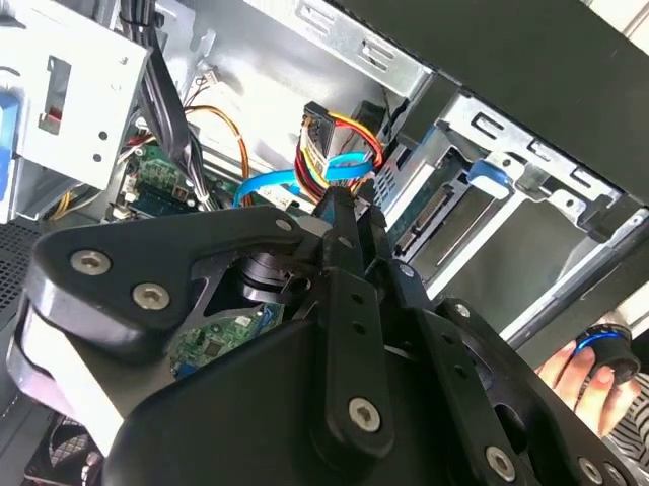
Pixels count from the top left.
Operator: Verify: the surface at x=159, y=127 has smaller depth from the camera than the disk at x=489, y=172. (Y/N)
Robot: N
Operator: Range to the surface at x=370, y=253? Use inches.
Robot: 5.5
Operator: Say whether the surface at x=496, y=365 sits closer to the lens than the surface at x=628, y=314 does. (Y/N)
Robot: Y
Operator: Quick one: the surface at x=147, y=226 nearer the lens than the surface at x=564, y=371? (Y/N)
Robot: Y
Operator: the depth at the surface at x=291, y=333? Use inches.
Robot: 3.2
